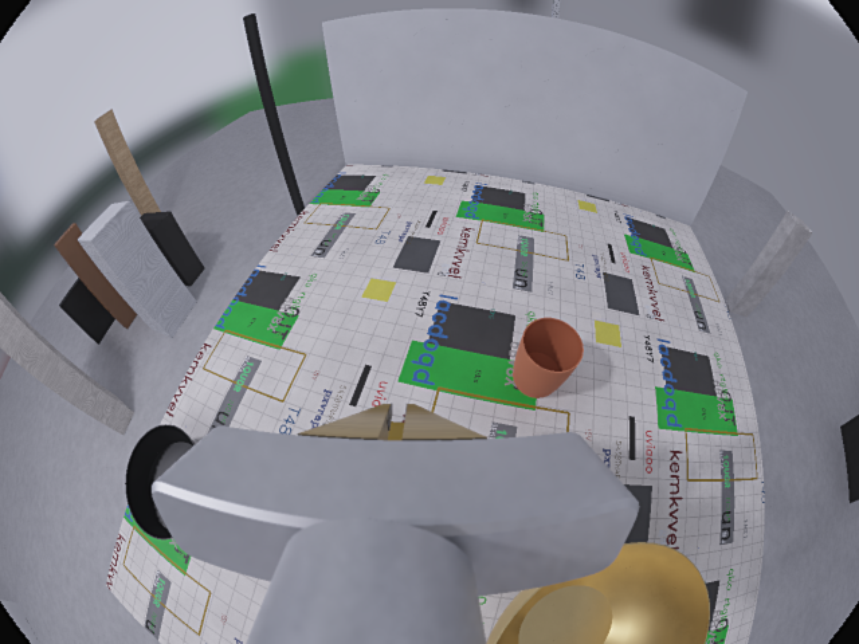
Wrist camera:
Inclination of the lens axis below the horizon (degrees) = 54
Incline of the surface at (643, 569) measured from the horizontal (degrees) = 64
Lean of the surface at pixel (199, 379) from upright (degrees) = 90
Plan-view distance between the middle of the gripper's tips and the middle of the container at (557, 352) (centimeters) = 13.5
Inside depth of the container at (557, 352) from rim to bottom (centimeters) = 5.1
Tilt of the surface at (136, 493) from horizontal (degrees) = 72
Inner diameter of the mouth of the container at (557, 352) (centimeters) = 5.1
